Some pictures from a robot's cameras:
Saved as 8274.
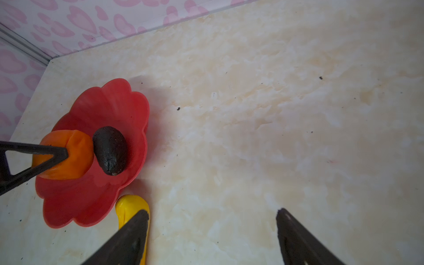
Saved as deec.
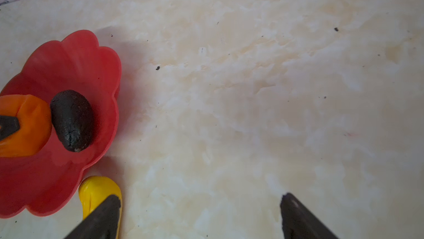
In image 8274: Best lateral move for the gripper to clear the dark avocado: right.
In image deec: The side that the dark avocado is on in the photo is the left.
